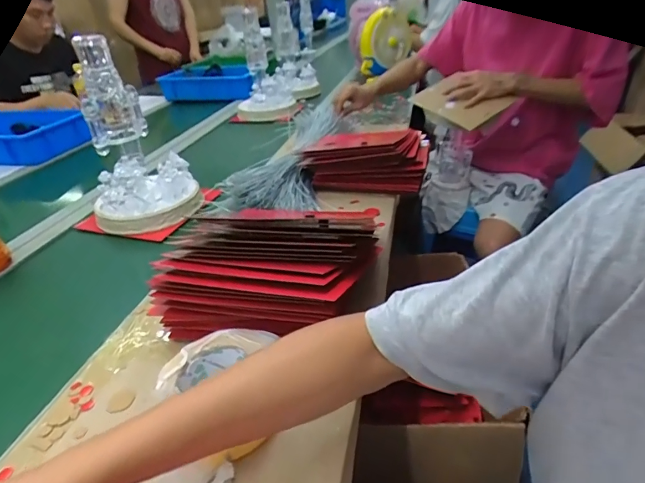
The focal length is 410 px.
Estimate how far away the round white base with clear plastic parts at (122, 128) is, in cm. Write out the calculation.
Edge pixels: (100, 34), (125, 235)
Actual size: about 38.2 cm
Size in the image = sqrt((125 - 100)^2 + (235 - 34)^2) = 203 px
Depth = focal length * actual size / size in the image = 410 * 38.2 / 203 = 77.2 cm
